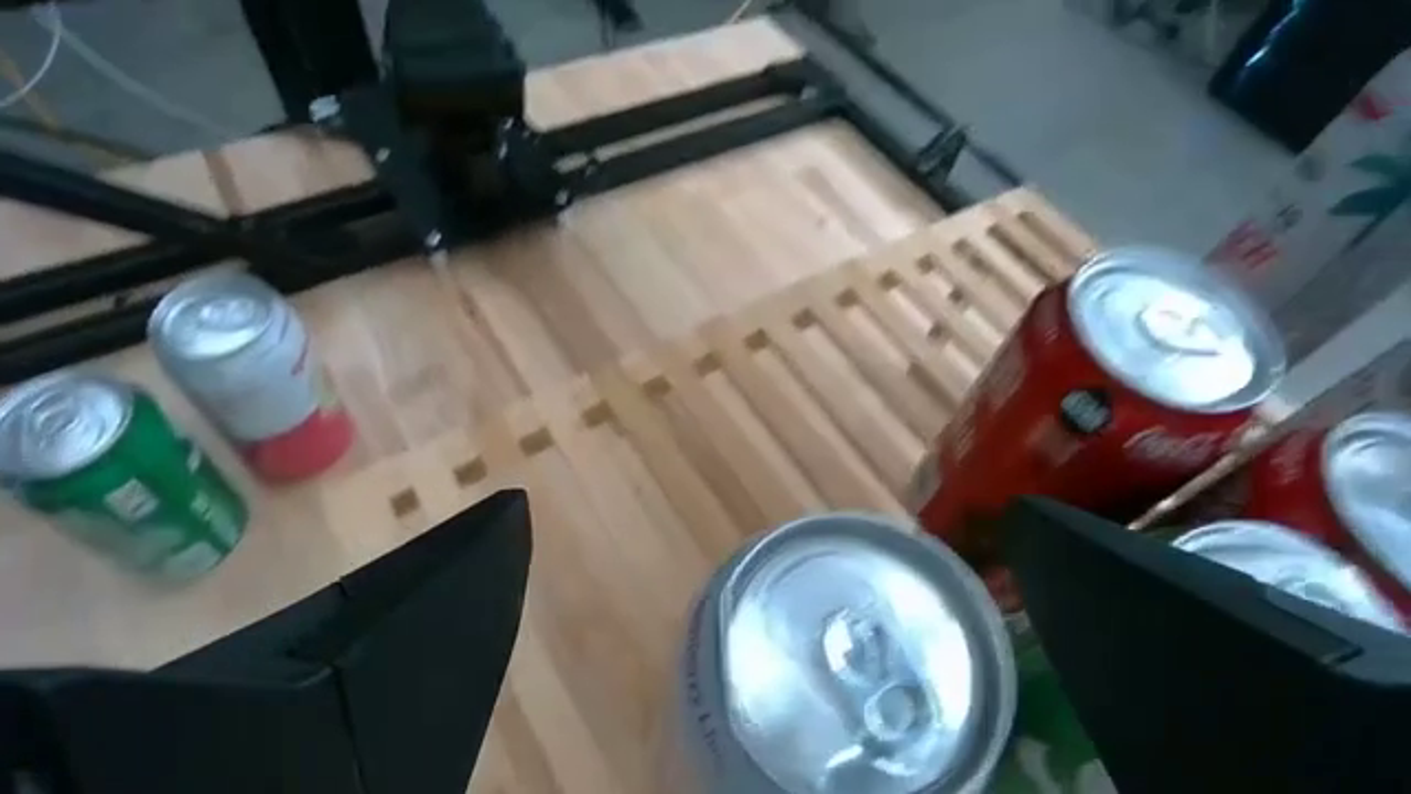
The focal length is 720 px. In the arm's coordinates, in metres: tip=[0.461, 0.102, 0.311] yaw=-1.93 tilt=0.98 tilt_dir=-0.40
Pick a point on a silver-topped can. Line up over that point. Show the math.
Silver-topped can: at (1257, 548)
Going straight down, the gripper lands at: (762, 592)
Offset right in the image ≈ 0.103 m
Offset up in the image ≈ 0.012 m
Image right, in the arm's axes = (cos(yaw), sin(yaw)) = (cos(-1.93), sin(-1.93)) = (-0.352, -0.936)
Image up, in the arm's axes = (-sin(yaw), cos(yaw)) = (0.936, -0.352)
Move = offset right · image right + offset up · image up = 0.103 · (-0.352, -0.936) + 0.012 · (0.936, -0.352) = (-0.025, -0.101) m
Target = tip + move = (0.461, 0.102) + (-0.025, -0.101) = (0.436, 0.001) m
Length of the move = √((-0.025)² + (-0.101)²) = 0.104 m
Lined up already (within 0.02 m)? 0.104 ≥ 0.02, so no
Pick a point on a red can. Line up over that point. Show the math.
Red can: at (1129, 376)
Going straight down, the gripper lands at: (762, 592)
Offset right in the image ≈ 0.095 m
Offset up in the image ≈ 0.060 m
Image right, in the arm's axes = (cos(yaw), sin(yaw)) = (cos(-1.93), sin(-1.93)) = (-0.352, -0.936)
Image up, in the arm's axes = (-sin(yaw), cos(yaw)) = (0.936, -0.352)
Move = offset right · image right + offset up · image up = 0.095 · (-0.352, -0.936) + 0.060 · (0.936, -0.352) = (0.023, -0.110) m
Target = tip + move = (0.461, 0.102) + (0.023, -0.110) = (0.484, -0.008) m
Length of the move = √(0.023² + (-0.110)²) = 0.112 m
Lined up already (within 0.02 m)? 0.112 ≥ 0.02, so no
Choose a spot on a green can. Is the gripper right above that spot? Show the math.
Green can: at (104, 470)
Going straight down, the gripper lands at: (762, 592)
Offset right in the image ≈ -0.265 m
Offset up in the image ≈ 0.101 m
Image right, in the arm's axes = (cos(yaw), sin(yaw)) = (cos(-1.93), sin(-1.93)) = (-0.352, -0.936)
Image up, in the arm's axes = (-sin(yaw), cos(yaw)) = (0.936, -0.352)
Move = offset right · image right + offset up · image up = -0.265 · (-0.352, -0.936) + 0.101 · (0.936, -0.352) = (0.188, 0.212) m
Target = tip + move = (0.461, 0.102) + (0.188, 0.212) = (0.649, 0.314) m
Length of the move = √(0.188² + 0.212²) = 0.283 m
Lined up (within 0.02 m)? 0.283 ≥ 0.02, so no
